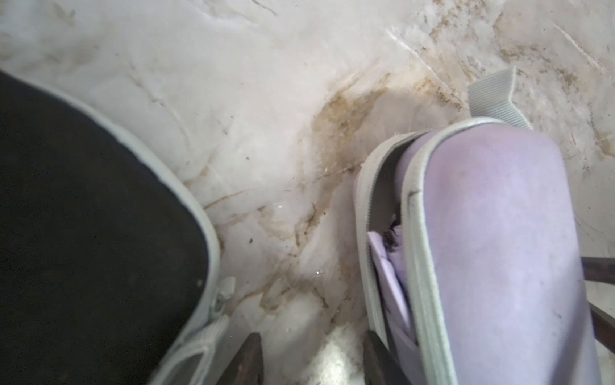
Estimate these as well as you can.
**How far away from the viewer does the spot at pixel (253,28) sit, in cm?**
approx. 11.4 cm

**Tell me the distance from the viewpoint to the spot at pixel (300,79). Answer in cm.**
approx. 11.7 cm

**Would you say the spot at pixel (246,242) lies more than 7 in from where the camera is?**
nope

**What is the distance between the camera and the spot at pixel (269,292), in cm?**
approx. 9.9 cm

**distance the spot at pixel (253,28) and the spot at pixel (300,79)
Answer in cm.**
approx. 2.9 cm

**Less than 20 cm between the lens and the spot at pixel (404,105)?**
yep

